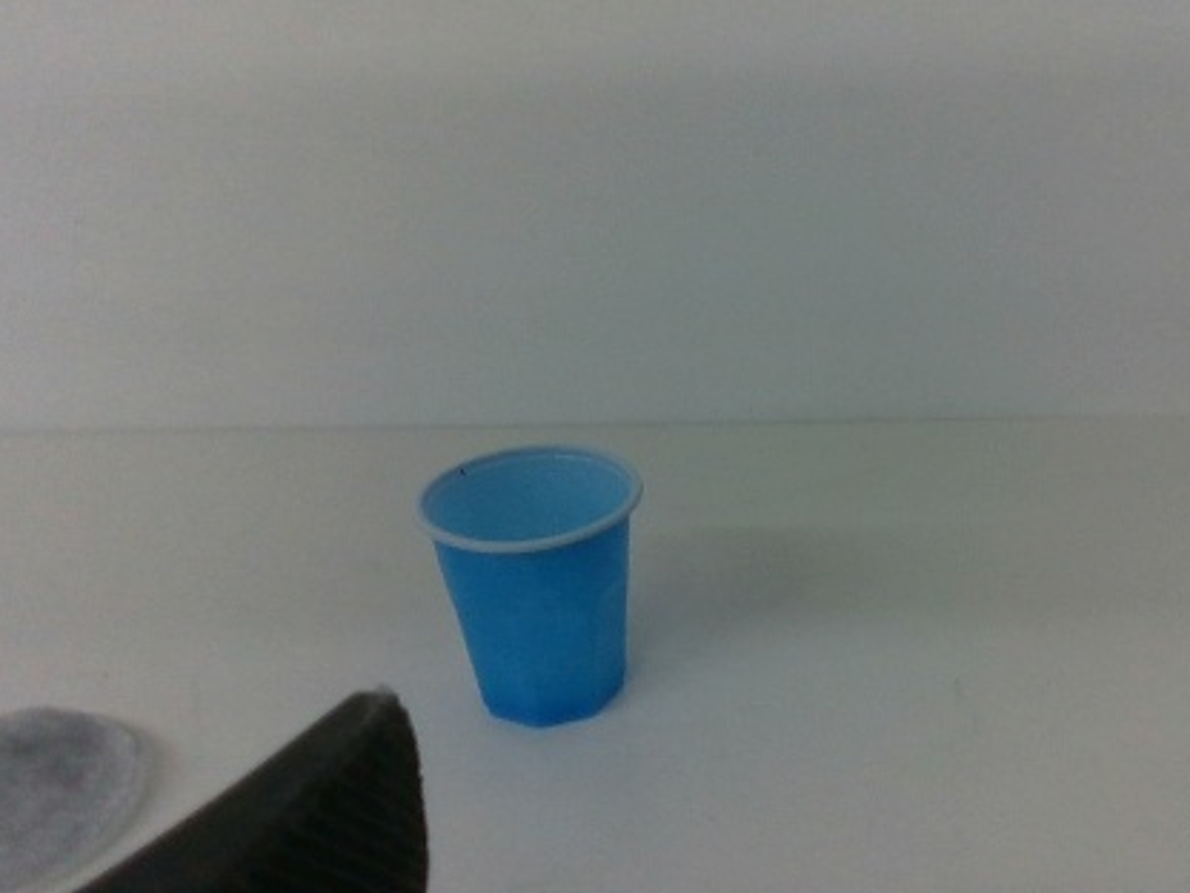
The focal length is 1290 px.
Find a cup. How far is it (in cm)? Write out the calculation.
Location: (524, 513)
Edges: (529, 447), (529, 722)
Size in the image = 722 − 447 = 275 px
Real size ≈ 9.3 cm
Depth = focal length × real size / size in the image = 1290 × 9.3 / 275 = 43.6 cm
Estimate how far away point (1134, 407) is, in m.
0.65
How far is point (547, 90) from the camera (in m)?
0.59
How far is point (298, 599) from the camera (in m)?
0.52
